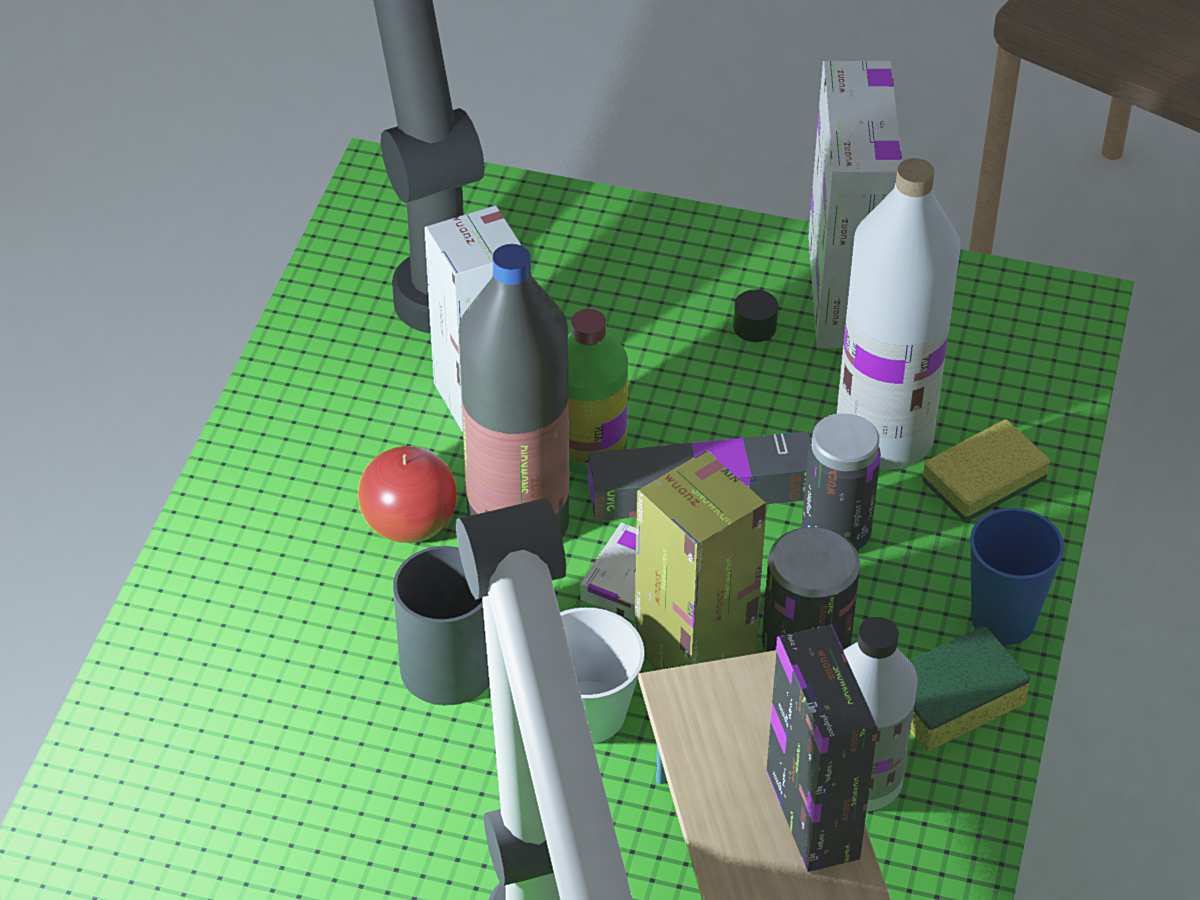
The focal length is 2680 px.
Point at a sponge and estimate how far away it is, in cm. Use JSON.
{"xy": [964, 687], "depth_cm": 216.1}
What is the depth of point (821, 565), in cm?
214.9
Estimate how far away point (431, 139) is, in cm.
234.1
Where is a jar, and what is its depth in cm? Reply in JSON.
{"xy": [842, 477], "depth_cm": 222.4}
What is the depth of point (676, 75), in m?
3.69
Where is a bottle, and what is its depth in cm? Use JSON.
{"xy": [515, 391], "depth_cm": 214.8}
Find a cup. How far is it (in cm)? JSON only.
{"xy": [1012, 571], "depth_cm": 224.7}
